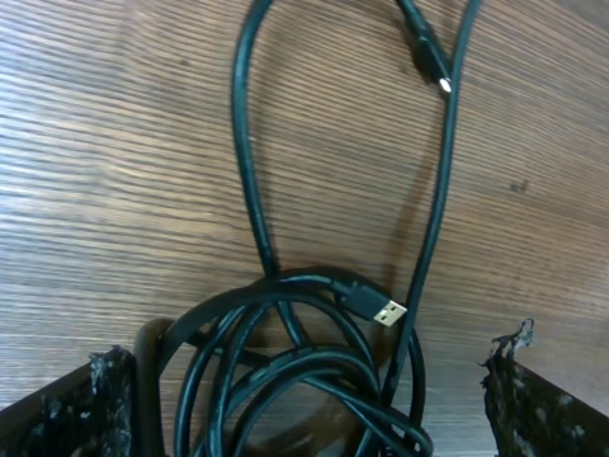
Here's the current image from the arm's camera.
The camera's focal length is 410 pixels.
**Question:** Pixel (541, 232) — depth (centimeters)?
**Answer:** 21 centimeters

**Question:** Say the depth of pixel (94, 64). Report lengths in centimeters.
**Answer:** 14 centimeters

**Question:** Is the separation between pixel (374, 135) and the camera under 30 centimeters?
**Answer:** yes

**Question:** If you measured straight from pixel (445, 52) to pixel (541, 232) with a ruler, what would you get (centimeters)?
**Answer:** 11 centimeters

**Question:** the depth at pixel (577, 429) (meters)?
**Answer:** 0.06 meters

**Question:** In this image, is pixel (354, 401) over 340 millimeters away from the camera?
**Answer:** no

